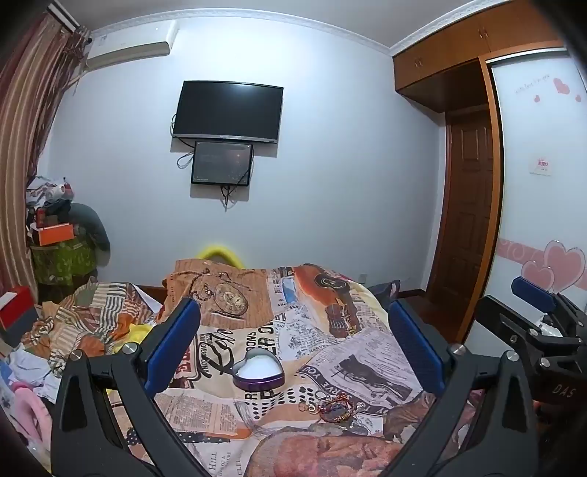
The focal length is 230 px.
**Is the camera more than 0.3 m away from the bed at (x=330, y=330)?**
Yes.

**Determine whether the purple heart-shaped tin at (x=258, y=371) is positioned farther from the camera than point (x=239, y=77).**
No.

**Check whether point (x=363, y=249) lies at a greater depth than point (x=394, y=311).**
Yes.

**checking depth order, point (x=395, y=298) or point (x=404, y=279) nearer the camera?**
Point (x=395, y=298).

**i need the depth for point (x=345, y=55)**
1.49 m.

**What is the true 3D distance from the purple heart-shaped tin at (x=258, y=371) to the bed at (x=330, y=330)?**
0.28 m.

